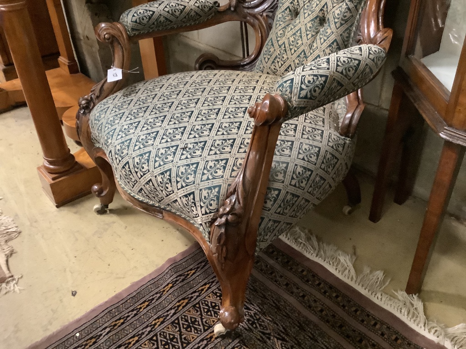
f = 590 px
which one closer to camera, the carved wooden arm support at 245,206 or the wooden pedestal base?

Going with the carved wooden arm support.

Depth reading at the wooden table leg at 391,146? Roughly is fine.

The depth is 6 feet.

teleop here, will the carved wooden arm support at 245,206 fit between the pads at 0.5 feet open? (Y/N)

Y

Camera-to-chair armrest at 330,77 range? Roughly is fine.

Maybe 5 feet.

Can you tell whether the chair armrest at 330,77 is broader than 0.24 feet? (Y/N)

Y

